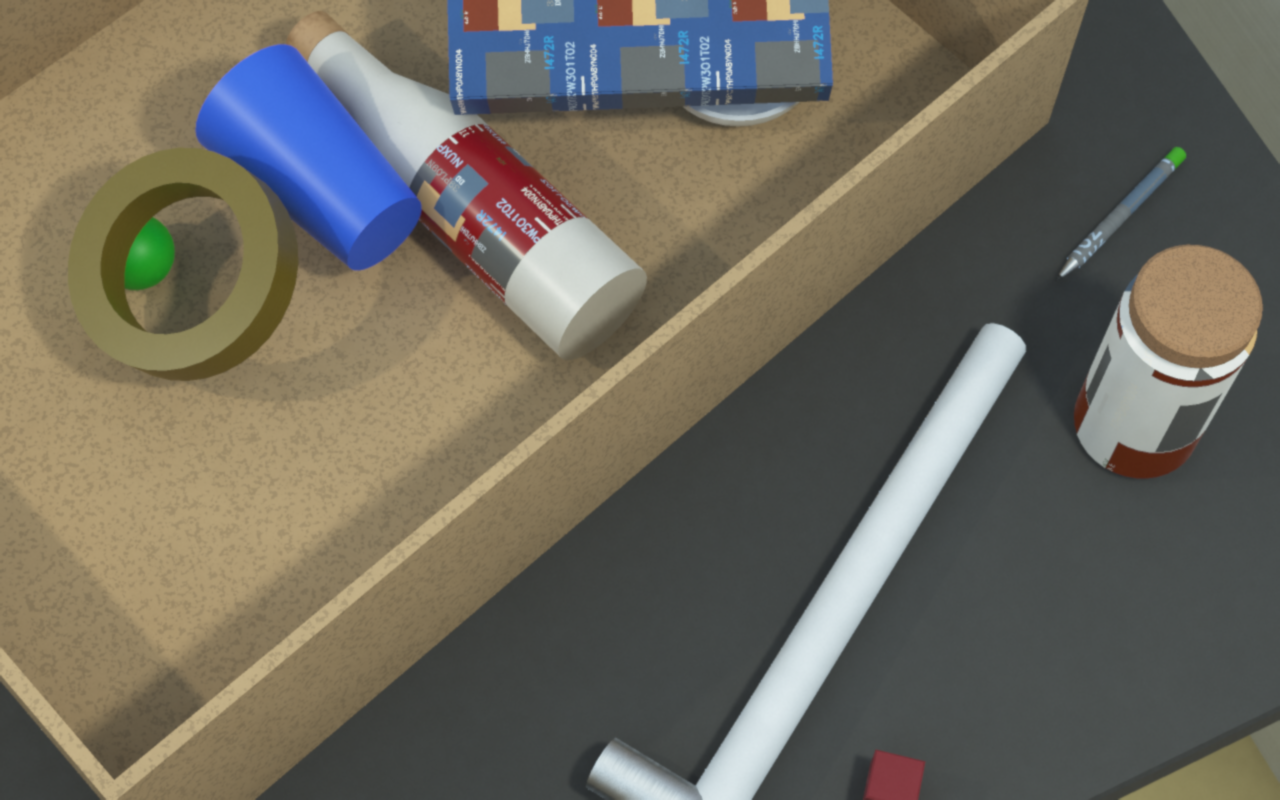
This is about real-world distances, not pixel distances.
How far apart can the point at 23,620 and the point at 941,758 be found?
1.449 feet

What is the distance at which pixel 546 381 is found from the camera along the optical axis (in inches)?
43.14

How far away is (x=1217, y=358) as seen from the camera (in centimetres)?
96.2

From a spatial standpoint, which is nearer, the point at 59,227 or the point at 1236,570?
the point at 1236,570

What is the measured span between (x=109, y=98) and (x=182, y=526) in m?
0.257

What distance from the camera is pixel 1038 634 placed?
1043 mm

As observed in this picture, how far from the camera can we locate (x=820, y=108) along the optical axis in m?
1.170

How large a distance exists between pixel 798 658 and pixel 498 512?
0.521 feet

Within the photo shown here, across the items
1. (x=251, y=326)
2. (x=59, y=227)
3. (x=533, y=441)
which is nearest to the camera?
(x=533, y=441)

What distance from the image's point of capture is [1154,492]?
1.076 metres

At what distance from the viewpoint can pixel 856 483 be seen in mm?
1076

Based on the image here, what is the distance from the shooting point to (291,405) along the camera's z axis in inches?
42.84

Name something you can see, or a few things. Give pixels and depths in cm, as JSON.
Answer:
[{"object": "jar", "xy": [1167, 360], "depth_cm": 97.1}]

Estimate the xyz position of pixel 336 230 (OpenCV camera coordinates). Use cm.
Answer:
(-14.9, -8.3, 106.3)

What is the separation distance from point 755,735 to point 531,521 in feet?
0.470

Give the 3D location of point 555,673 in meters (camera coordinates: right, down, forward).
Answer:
(-0.040, 0.130, 1.031)

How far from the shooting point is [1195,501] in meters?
1.074

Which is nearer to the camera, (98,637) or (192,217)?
(98,637)
